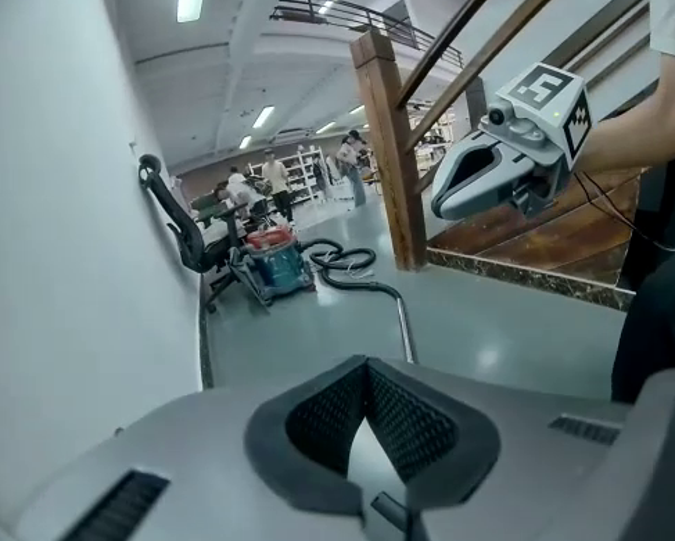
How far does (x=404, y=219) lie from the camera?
3.654 feet

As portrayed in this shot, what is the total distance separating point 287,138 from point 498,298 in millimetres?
5978

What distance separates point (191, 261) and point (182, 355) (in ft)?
2.568

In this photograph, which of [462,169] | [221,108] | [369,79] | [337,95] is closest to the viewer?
[462,169]

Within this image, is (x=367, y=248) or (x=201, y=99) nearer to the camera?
(x=367, y=248)

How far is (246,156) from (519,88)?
6.710 metres

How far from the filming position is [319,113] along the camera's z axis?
15.264ft

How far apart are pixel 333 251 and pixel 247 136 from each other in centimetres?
534.9

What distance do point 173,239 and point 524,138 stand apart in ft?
7.250

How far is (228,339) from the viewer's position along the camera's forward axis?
1211 millimetres

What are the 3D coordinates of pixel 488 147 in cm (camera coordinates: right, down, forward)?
(15.6, -12.9, 16.4)

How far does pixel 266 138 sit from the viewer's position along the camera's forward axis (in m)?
5.089

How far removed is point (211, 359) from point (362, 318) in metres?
0.884

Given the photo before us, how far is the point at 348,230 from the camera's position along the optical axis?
8.141 feet

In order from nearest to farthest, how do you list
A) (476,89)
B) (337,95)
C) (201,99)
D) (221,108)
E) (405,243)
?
(405,243) < (476,89) < (201,99) < (221,108) < (337,95)

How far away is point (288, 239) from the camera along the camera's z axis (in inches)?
53.55

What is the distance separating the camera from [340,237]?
2322 millimetres

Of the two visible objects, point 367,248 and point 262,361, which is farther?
point 367,248

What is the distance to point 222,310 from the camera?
1.568 m

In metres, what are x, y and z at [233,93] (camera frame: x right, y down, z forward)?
(-1.893, -2.988, 2.779)

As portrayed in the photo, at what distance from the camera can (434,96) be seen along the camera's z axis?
3.830 metres

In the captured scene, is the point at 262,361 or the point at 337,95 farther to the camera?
the point at 337,95

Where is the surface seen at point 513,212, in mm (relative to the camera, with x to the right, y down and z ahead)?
(784, -255, 723)
